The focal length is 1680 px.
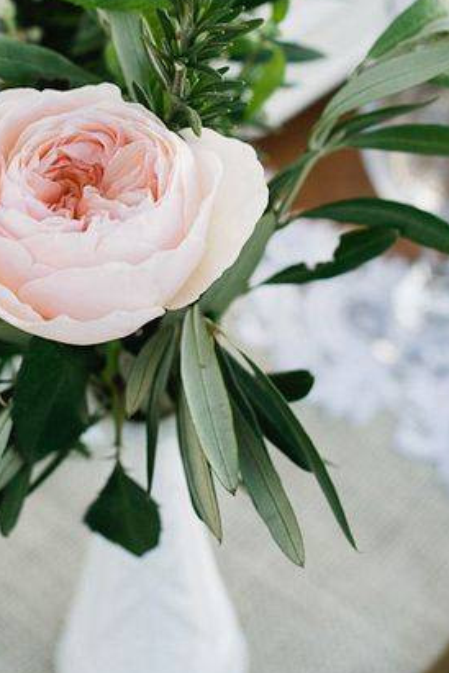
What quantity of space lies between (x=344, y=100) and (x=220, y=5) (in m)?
0.09

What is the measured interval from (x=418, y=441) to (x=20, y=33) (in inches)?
12.3

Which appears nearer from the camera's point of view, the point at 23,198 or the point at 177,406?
the point at 23,198

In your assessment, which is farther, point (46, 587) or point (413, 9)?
point (46, 587)

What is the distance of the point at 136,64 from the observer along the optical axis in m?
0.58

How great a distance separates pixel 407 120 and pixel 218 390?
420 mm

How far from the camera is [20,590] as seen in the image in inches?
33.4

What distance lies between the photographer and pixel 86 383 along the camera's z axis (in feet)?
2.00

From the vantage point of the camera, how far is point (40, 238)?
0.50 meters

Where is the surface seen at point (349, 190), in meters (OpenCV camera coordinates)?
(0.08, -0.09, 1.02)

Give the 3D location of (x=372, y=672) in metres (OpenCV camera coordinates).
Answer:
(0.07, 0.16, 0.81)

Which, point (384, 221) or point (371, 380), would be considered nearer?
point (384, 221)

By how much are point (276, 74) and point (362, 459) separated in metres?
0.27

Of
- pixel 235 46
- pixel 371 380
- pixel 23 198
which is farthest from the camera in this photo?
pixel 371 380

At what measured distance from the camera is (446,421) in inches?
36.1

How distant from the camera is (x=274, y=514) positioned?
0.58 m

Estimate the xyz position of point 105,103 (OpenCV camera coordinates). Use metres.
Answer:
(-0.04, -0.07, 0.53)

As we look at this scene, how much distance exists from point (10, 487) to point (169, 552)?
0.45 feet

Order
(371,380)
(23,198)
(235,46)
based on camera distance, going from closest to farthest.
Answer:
1. (23,198)
2. (235,46)
3. (371,380)

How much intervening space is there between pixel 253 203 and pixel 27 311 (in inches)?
3.0

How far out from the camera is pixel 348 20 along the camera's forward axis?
3.46ft

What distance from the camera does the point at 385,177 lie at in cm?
93

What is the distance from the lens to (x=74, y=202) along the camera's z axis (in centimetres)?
52
